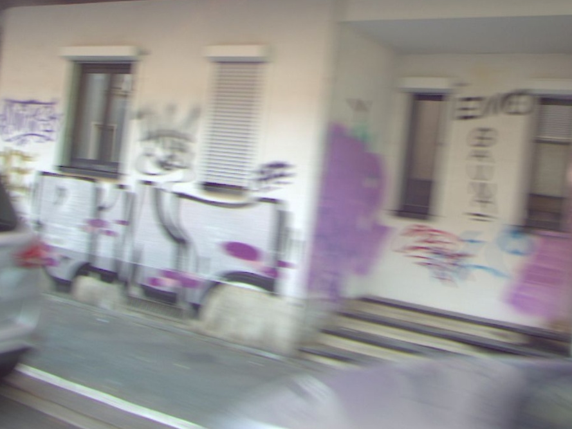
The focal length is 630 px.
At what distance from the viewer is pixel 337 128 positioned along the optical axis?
619cm

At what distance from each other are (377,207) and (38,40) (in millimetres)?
4791

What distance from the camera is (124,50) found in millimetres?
7188

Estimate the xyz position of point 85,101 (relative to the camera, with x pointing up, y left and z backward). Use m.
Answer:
(1.34, 2.46, -7.89)

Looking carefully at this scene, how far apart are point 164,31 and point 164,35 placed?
0.04 metres

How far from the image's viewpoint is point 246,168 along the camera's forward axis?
21.0 feet

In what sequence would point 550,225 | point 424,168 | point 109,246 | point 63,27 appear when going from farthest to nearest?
1. point 424,168
2. point 63,27
3. point 109,246
4. point 550,225

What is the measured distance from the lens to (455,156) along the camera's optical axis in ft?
21.6

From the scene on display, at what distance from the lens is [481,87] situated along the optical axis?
6421 millimetres

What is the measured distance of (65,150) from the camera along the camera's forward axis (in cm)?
788

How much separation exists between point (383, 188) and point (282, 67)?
5.50 ft

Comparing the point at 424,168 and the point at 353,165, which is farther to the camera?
the point at 424,168

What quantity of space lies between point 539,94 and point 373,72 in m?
1.65

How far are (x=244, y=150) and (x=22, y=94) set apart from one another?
3.58m

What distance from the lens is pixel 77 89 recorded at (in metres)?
7.92

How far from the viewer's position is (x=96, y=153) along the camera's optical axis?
8.08 metres

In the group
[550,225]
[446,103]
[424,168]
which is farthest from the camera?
[424,168]

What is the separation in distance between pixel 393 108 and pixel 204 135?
2.05m

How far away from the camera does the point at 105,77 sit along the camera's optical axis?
8.08 metres

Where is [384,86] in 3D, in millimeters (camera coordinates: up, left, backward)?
(1302, -1044, -6657)

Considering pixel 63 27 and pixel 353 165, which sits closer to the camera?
pixel 353 165

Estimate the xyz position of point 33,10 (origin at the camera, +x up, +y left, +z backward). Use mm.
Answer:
(2519, 3233, -8243)

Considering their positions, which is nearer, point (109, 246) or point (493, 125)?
point (493, 125)
